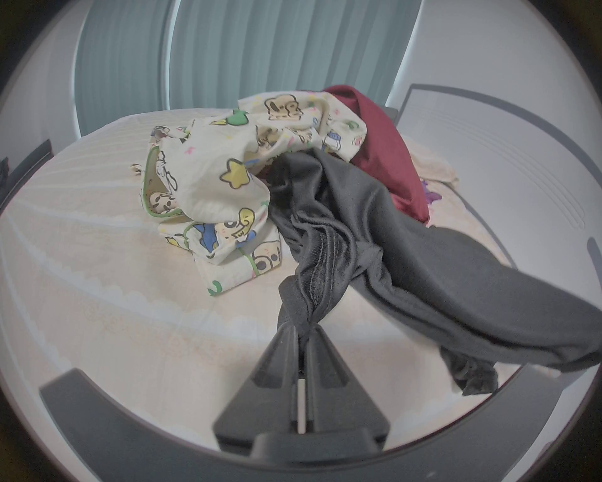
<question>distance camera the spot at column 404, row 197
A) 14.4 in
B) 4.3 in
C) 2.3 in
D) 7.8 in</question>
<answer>D</answer>
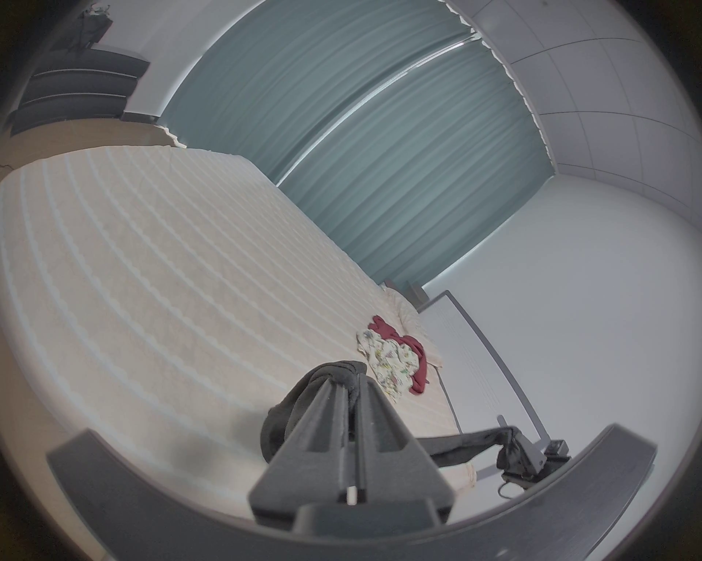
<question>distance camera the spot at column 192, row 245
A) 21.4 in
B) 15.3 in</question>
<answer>B</answer>
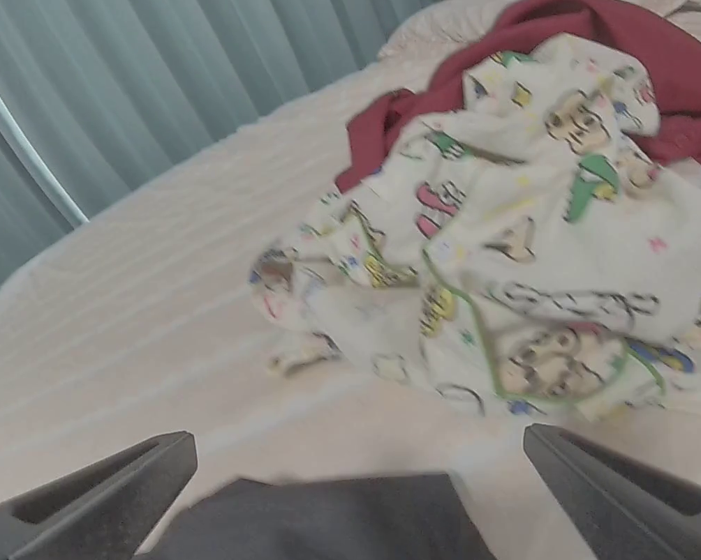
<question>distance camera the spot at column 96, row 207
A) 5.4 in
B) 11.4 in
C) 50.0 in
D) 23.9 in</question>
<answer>C</answer>
